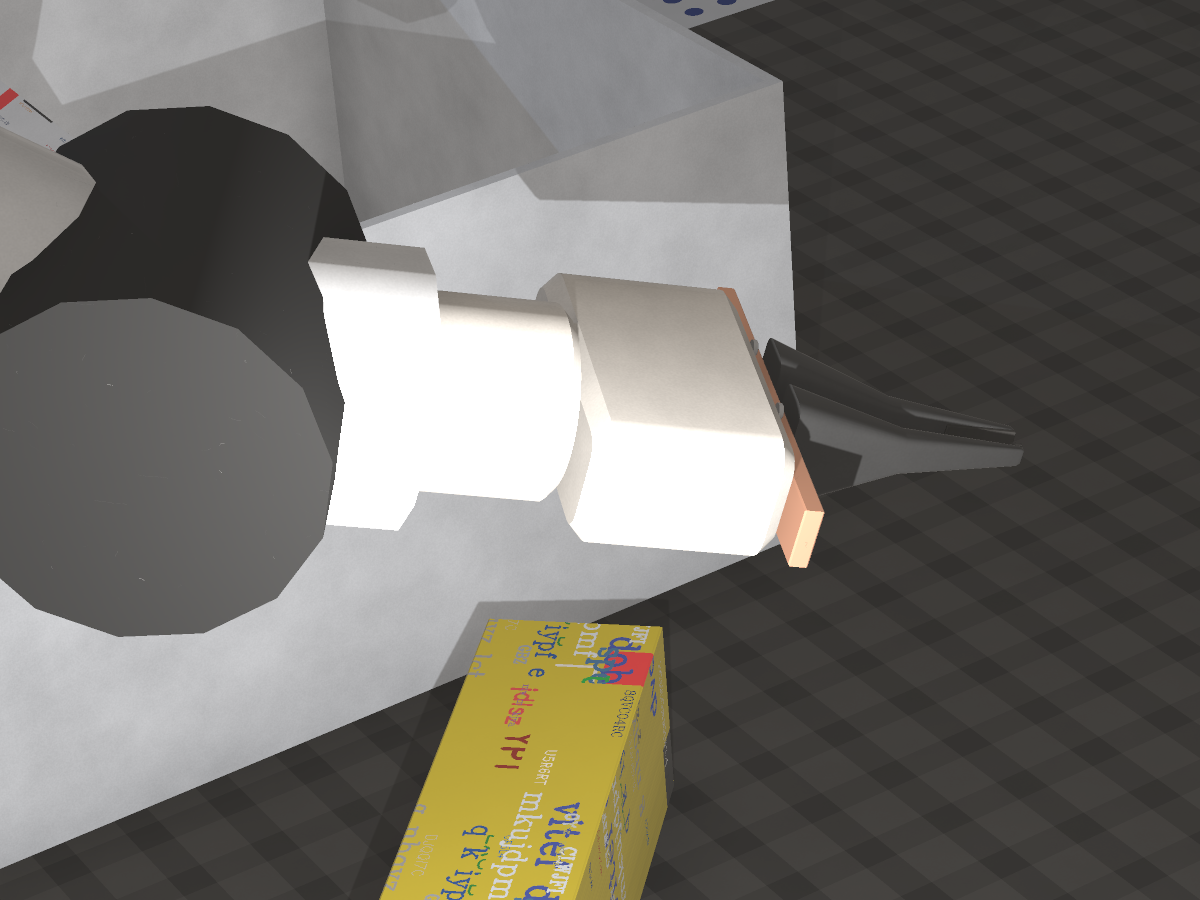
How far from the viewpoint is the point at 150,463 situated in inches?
41.21

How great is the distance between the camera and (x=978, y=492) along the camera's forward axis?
172.9 centimetres

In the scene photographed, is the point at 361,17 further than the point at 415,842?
Yes

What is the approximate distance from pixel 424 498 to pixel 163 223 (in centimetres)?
53.1

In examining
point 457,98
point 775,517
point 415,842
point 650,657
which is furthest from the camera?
point 457,98

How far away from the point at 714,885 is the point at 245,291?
20.36 inches

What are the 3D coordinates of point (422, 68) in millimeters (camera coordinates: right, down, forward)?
(-86, -184, 1866)

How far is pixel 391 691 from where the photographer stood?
5.288ft

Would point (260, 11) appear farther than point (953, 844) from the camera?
Yes

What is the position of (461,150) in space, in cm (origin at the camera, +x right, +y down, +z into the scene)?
(-6.7, -14.4, 185.9)

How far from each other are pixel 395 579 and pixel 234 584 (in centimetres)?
52.4

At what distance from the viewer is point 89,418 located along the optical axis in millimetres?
1040

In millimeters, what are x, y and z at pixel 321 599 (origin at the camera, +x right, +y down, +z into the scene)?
(-113, 61, 1571)

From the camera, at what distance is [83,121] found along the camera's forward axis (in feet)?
6.185

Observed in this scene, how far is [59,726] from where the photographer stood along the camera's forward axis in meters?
1.523

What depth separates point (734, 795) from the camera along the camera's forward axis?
1.543 meters

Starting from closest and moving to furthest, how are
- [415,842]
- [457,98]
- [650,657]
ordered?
[415,842] < [650,657] < [457,98]

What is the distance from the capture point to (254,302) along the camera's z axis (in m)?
1.041

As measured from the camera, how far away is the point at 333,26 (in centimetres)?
193.5

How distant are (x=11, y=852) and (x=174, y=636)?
4.22 inches

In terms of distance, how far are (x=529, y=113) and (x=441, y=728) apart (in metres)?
0.331

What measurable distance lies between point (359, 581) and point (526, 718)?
14.3cm
